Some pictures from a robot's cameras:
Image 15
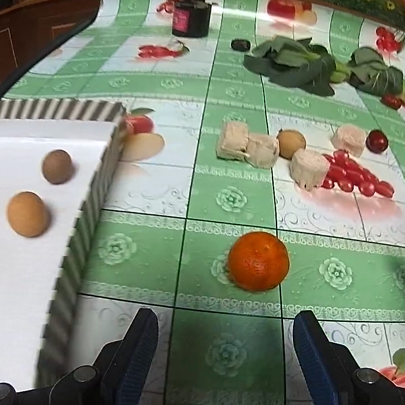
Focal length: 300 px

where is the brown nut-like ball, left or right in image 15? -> left
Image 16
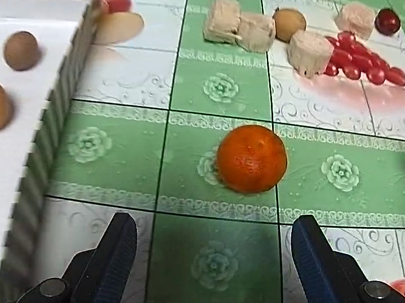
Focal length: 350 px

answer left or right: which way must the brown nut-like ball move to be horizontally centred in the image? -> right
